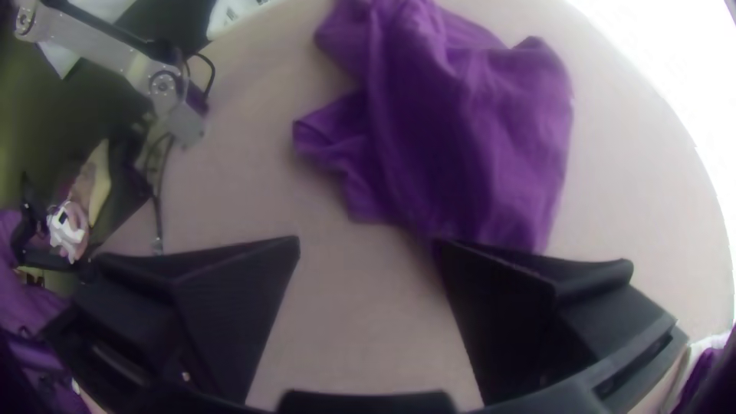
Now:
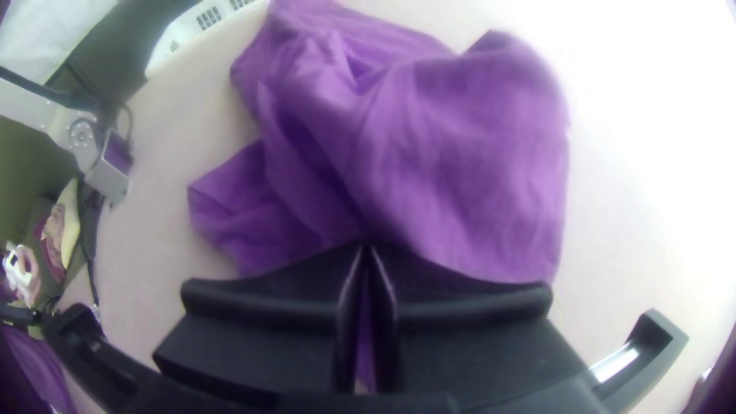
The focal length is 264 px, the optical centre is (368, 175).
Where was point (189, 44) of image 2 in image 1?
[250, 13]
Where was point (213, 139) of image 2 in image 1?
[303, 90]
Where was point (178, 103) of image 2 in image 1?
[255, 61]
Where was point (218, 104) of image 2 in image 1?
[303, 63]
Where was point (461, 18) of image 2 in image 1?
[504, 13]
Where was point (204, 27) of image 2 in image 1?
[259, 1]
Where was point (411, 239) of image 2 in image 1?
[486, 140]
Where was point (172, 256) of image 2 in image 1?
[265, 181]
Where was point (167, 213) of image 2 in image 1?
[258, 148]
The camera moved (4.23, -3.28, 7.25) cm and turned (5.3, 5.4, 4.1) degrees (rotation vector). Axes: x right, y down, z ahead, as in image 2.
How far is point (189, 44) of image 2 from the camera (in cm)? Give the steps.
In image 1: (250, 13)
Lens distortion: too large to triangulate
Depth by eye ≈ 41.3 cm
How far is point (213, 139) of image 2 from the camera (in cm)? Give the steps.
In image 1: (303, 90)
Lens distortion: too large to triangulate
Depth by eye ≈ 23.7 cm
